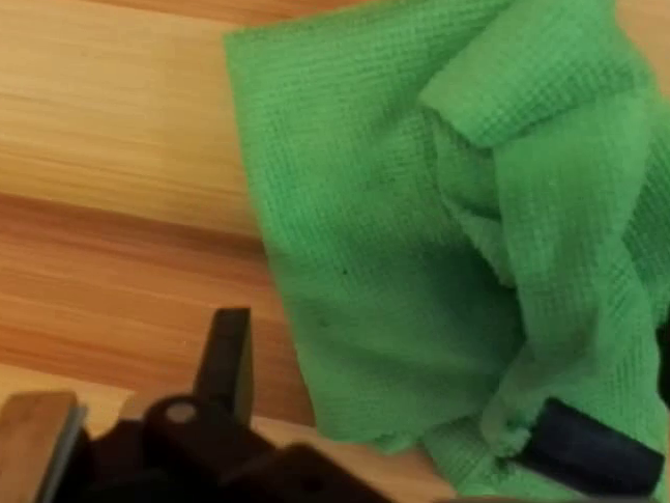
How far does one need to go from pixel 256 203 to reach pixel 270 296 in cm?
3.6

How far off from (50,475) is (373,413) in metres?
0.123

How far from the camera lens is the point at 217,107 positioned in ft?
0.672

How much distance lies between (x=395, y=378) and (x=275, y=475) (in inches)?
4.60

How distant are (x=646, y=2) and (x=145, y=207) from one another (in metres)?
0.140

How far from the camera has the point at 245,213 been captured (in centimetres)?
21.2

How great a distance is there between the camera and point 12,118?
0.717 ft

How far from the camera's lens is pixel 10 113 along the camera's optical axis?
0.218 metres

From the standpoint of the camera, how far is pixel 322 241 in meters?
0.195

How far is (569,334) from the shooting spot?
0.177m

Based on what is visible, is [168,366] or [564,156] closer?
[564,156]

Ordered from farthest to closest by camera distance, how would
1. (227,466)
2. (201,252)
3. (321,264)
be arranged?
(201,252) → (321,264) → (227,466)

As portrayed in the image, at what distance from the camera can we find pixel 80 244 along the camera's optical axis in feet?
0.745

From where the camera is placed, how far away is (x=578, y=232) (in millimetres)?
170

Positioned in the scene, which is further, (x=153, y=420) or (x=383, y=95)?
(x=383, y=95)

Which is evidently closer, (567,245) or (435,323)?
(567,245)

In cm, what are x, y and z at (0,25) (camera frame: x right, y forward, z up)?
(-9.2, 20.9, 6.2)

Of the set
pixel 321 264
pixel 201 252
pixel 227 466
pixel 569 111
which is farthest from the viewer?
pixel 201 252

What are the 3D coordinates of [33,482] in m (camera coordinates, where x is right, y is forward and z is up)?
(-0.038, 0.096, -0.029)

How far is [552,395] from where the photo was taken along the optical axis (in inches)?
7.16

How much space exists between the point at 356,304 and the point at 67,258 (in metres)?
0.092

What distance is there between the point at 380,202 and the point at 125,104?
78 mm

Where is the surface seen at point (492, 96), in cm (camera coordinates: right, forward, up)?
(3.4, 16.5, 3.4)
